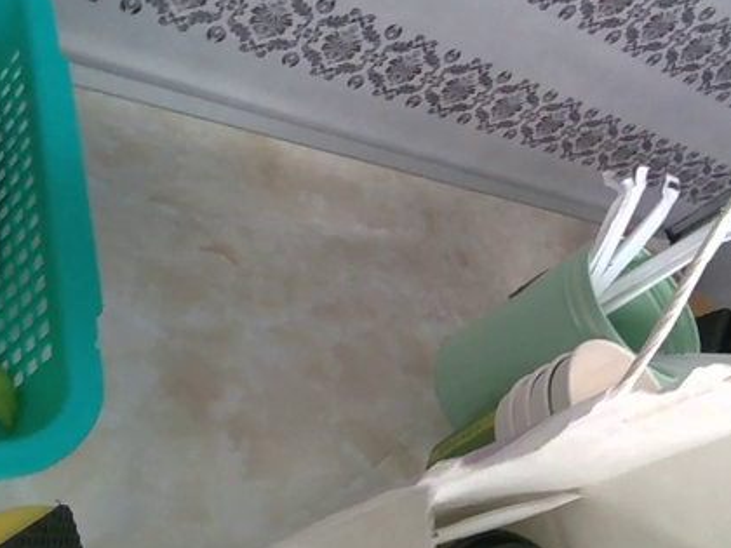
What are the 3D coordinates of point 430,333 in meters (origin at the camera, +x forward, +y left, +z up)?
(0.535, -0.052, -0.047)

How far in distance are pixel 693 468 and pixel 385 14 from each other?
38.3 centimetres

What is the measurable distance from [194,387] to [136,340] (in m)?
0.043

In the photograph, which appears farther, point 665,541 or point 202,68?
point 202,68

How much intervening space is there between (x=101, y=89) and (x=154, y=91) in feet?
0.120

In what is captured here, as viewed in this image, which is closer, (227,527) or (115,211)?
(227,527)

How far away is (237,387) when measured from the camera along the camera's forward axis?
424mm

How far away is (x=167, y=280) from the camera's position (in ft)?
1.428

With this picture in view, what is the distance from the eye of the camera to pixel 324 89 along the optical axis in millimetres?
573

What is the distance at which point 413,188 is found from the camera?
2.002 feet

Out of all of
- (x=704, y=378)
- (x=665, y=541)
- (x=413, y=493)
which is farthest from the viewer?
(x=665, y=541)

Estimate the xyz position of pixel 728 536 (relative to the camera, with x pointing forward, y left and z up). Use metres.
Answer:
(0.276, -0.154, -0.112)

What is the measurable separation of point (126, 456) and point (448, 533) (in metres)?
0.177

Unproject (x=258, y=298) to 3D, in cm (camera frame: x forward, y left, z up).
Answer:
(46.4, 7.1, -1.7)

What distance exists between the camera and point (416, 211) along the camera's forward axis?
1.962 feet

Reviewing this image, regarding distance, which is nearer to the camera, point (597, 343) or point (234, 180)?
point (597, 343)

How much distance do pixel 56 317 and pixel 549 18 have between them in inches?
17.22

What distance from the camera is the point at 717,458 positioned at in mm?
281

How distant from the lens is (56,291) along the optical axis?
28.6 cm

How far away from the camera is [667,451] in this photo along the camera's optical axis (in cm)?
28.9

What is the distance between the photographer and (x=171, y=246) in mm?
448

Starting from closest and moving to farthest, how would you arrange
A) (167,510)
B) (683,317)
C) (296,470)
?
(167,510) < (296,470) < (683,317)

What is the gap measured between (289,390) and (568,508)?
187 millimetres
